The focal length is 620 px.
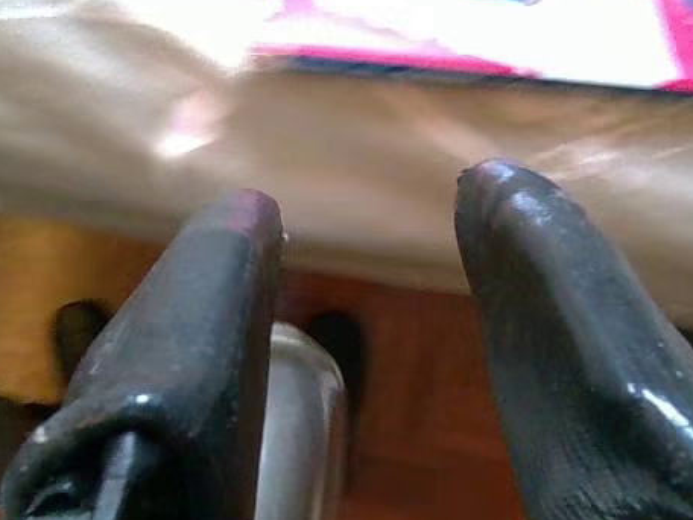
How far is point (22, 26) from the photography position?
10.05 inches

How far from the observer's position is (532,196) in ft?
0.25

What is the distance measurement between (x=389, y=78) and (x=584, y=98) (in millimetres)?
83

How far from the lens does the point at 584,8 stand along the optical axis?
10.05 inches

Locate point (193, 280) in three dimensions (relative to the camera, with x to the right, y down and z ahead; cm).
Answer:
(-1.7, 0.2, 6.6)

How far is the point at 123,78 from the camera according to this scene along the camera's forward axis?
26.4cm

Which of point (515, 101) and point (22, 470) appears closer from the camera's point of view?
point (22, 470)

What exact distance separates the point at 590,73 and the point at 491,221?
0.670 ft

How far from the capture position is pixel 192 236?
74 millimetres

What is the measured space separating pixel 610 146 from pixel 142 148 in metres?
0.21

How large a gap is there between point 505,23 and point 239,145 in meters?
0.13

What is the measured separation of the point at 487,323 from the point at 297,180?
211 mm

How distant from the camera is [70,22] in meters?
0.25

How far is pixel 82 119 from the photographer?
28.2cm

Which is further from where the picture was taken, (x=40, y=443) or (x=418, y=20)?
(x=418, y=20)

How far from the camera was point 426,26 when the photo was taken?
0.25 meters

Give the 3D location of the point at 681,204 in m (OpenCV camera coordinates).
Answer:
(0.148, -0.025, 0.265)

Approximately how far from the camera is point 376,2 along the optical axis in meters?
0.25

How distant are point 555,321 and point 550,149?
0.21 m

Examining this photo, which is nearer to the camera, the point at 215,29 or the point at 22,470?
the point at 22,470

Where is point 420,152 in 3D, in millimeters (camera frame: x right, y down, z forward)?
(32, -47, 268)
